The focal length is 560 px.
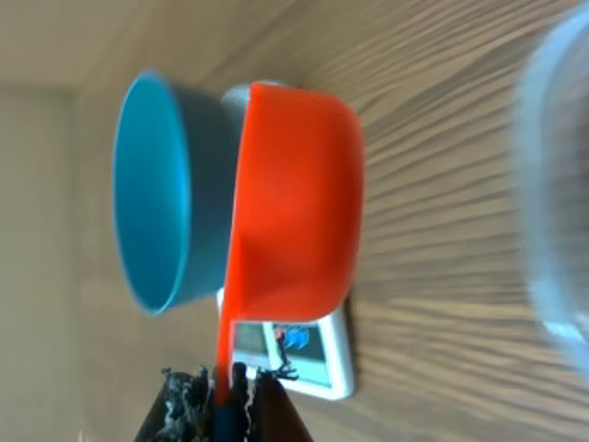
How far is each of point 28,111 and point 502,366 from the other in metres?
1.004

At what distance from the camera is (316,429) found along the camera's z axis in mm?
393

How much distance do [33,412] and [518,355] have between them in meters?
1.039

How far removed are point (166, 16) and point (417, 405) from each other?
1.660ft

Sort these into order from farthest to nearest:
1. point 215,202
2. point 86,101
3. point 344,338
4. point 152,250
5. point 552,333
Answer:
point 86,101, point 152,250, point 344,338, point 215,202, point 552,333

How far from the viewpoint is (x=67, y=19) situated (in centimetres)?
74.4

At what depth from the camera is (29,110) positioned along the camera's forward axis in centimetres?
101.8

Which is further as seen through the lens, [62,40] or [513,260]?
[62,40]

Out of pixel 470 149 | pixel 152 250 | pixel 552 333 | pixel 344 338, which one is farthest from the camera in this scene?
pixel 152 250

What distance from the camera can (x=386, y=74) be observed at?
0.324m

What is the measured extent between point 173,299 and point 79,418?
35.37 inches

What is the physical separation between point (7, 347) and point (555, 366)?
3.368ft

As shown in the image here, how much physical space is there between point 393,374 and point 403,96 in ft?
0.520

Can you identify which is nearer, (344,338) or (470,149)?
(470,149)

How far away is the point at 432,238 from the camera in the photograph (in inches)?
11.80

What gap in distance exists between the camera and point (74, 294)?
1.083m

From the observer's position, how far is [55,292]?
1063 millimetres

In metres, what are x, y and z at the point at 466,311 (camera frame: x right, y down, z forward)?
(0.084, 0.044, 0.282)

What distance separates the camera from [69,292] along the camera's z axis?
3.538ft

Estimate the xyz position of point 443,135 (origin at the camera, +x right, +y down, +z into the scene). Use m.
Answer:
(0.075, -0.044, 0.292)

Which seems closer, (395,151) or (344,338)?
(395,151)

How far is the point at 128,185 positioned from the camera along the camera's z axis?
0.446 meters

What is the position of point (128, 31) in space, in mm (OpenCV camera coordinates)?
(-232, -266, 749)
